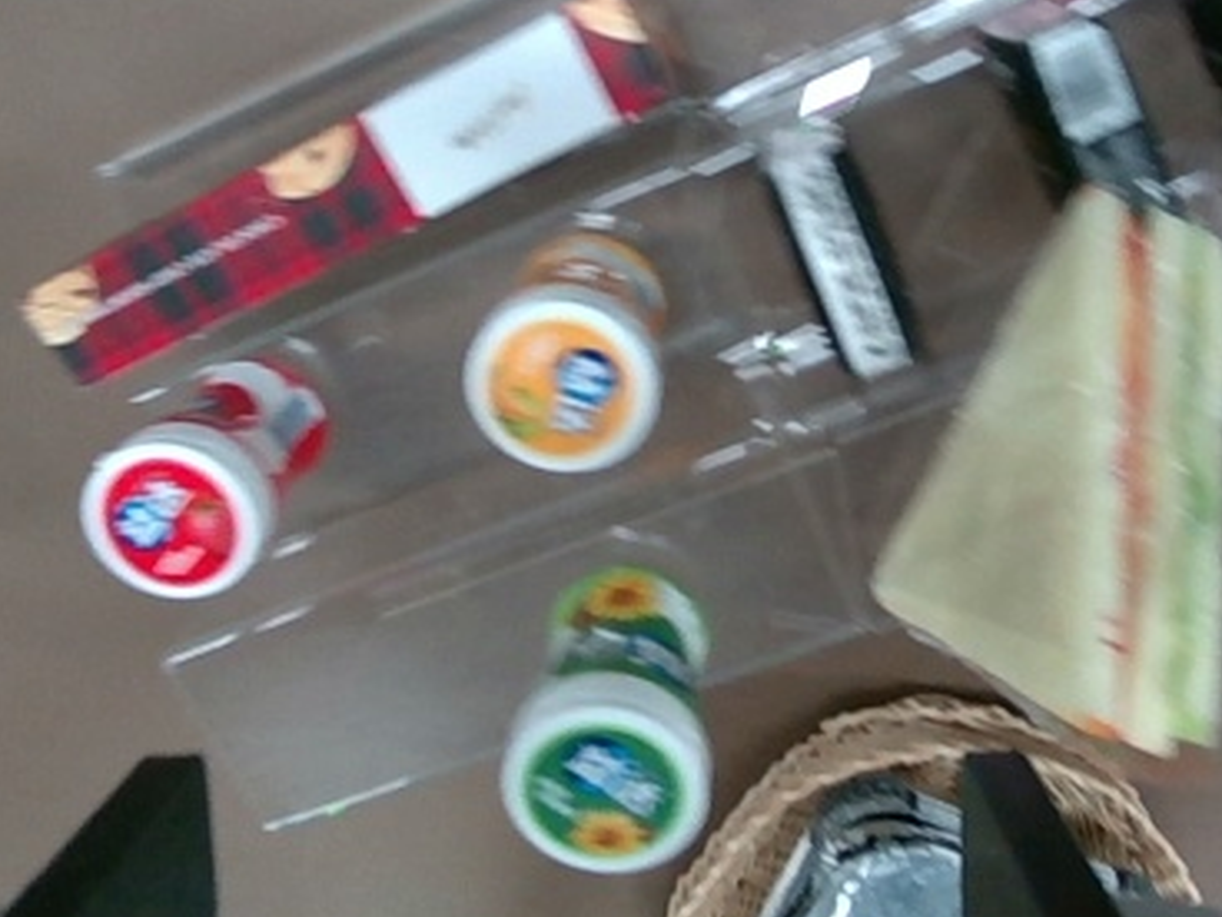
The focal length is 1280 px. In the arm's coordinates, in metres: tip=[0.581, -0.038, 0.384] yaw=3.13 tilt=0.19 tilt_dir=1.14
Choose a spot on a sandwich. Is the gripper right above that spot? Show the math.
Sandwich: pixel (1097, 490)
Where the gripper would land: (727, 183)
Gap right in the picture ≈ 0.101 m
Gap up in the picture ≈ -0.041 m
Picture right, in the arm's axes = (cos(yaw), sin(yaw)) = (cos(3.13), sin(3.13)) = (-1.000, 0.012)
Picture up, in the arm's axes = (-sin(yaw), cos(yaw)) = (-0.012, -1.000)
Move = gap right × picture right + gap up × picture up = 0.101 × (-1.000, 0.012) + (-0.041) × (-0.012, -1.000) = (-0.101, 0.042) m
Target = tip + move = (0.581, -0.038) + (-0.101, 0.042) = (0.480, 0.004) m
Length of the move = √((-0.101)² + 0.042²) = 0.109 m
Lined up (within 0.02 m)? 0.109 ≥ 0.02, so no
